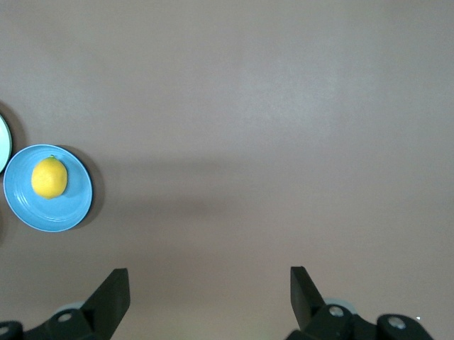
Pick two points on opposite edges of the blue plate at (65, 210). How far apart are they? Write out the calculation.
True size ≈ 19.7 cm
Edge pixels: (47, 144), (47, 231)
Apparent size = 231 - 144 = 87 px
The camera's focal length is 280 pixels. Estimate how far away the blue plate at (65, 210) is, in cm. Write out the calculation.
Distance = focal length · true size / apparent size = 280 · 19.7 / 87 = 63.4 cm
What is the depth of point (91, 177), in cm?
61.8
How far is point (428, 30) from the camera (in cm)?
53.8
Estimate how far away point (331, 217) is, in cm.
60.9
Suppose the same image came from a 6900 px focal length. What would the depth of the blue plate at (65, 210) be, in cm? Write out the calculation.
Distance = focal length · true size / apparent size = 6900 · 19.7 / 87 = 1562.4 cm
